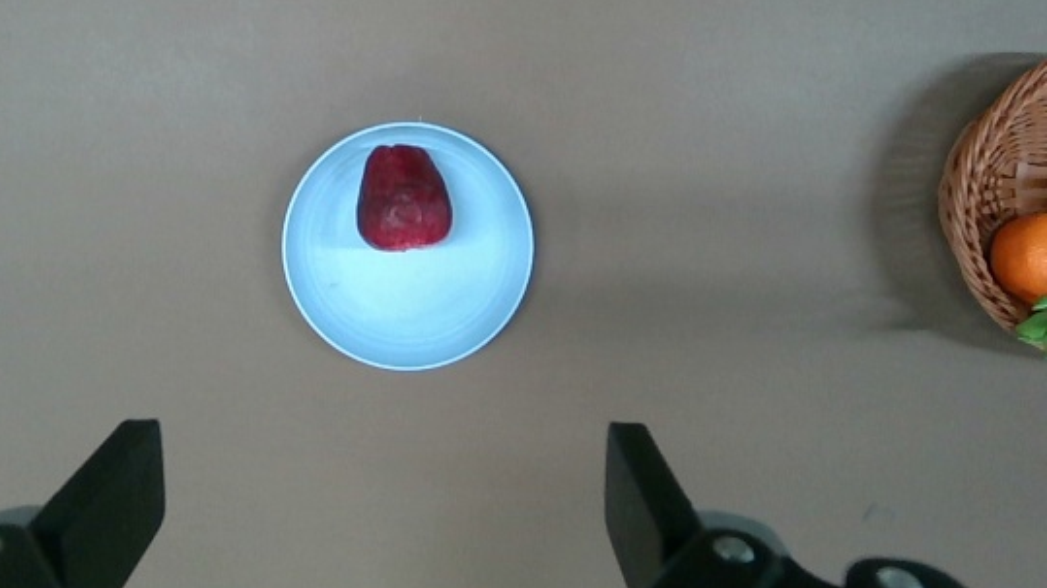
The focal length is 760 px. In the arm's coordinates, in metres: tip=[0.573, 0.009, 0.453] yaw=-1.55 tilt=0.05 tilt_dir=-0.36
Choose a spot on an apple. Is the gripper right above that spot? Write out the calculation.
Apple: pixel (403, 198)
Going straight down, the gripper lands at: (408, 248)
Error right in the image ≈ -0.002 m
Error up in the image ≈ 0.036 m
Image right, in the arm's axes = (cos(yaw), sin(yaw)) = (cos(-1.55), sin(-1.55)) = (0.021, -1.000)
Image up, in the arm's axes = (-sin(yaw), cos(yaw)) = (1.000, 0.021)
Move = error right × image right + error up × image up = -0.002 × (0.021, -1.000) + 0.036 × (1.000, 0.021) = (0.036, 0.003) m
Target = tip + move = (0.573, 0.009) + (0.036, 0.003) = (0.609, 0.012) m
Distance to move = √(0.036² + 0.003²) = 0.036 m
Lined up (within 0.02 m)? 0.036 ≥ 0.02, so no
